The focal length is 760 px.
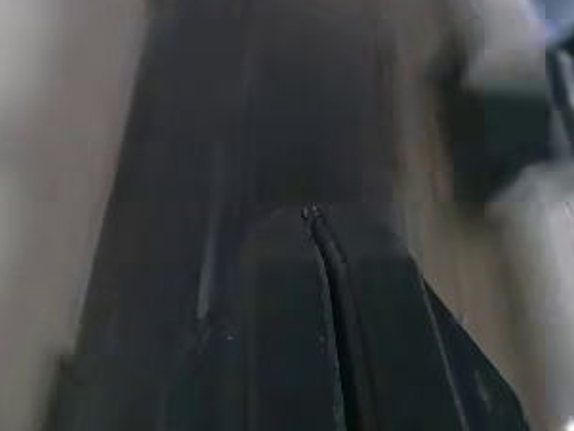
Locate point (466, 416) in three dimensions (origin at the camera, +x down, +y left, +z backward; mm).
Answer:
(16, -14, -62)

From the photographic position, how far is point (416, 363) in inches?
2.55

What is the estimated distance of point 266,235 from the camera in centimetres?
8.0

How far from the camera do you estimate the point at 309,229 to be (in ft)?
0.26

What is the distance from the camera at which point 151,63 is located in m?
0.19

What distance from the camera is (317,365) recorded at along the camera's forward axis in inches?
2.49

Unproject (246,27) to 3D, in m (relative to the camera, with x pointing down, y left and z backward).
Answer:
(-0.053, 0.011, -0.208)

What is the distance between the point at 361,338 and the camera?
0.07 meters

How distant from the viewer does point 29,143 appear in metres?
0.16

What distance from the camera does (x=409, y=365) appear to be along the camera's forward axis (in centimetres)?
6.4

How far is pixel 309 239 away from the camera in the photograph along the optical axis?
78mm
